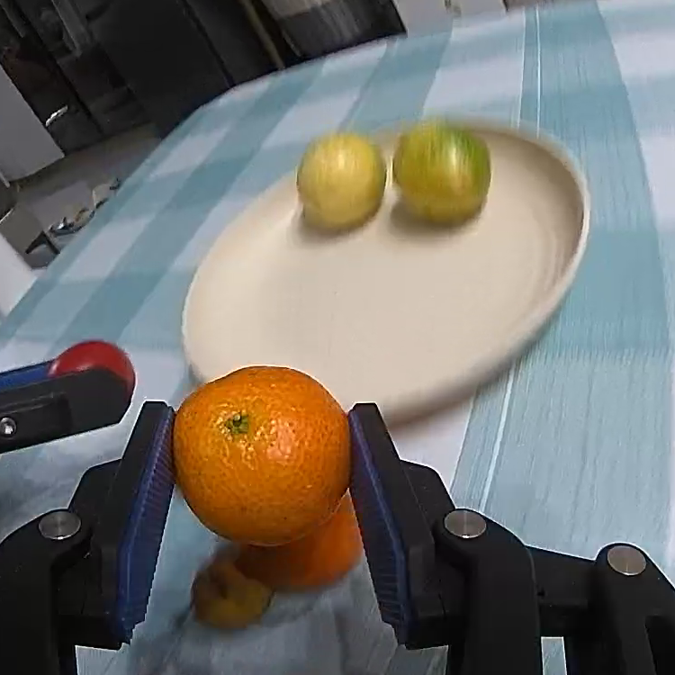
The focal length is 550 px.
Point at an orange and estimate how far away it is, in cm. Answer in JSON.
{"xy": [260, 436], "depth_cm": 10.6}
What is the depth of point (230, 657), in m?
0.16
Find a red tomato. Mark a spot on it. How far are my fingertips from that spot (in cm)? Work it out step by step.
Where the fingertips would meet: pixel (264, 438), depth ≈ 12.9 cm
Red tomato: pixel (90, 355), depth ≈ 17.4 cm
Forward = object depth - fingertip depth = 17.4 - 12.9 = 4.5 cm
Right of the fingertips ≈ -5.6 cm
Down from the fingertips ≈ -1.4 cm
Straight-line distance = sqrt(forward^2 + right^2 + down^2) = sqrt(4.5^2 + (-5.6)^2 + (-1.4)^2) = 7.3 cm
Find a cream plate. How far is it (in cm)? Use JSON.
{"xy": [400, 315], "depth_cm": 23.7}
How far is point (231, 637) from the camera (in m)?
0.16
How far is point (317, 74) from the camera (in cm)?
56.5
